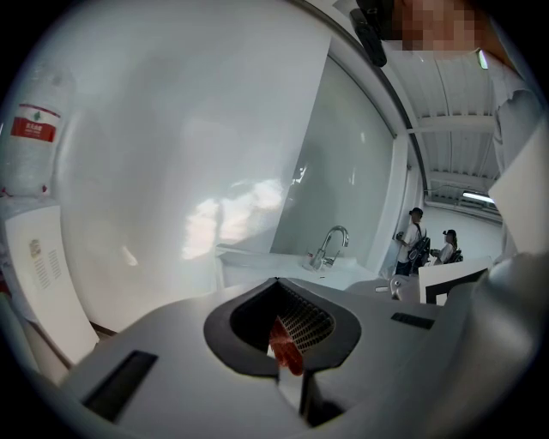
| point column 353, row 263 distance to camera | 95 centimetres |
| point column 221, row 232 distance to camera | 49 centimetres |
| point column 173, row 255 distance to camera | 43 centimetres |
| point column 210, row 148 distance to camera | 42 centimetres |
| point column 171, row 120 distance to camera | 33 centimetres |
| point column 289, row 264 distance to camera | 64 centimetres |
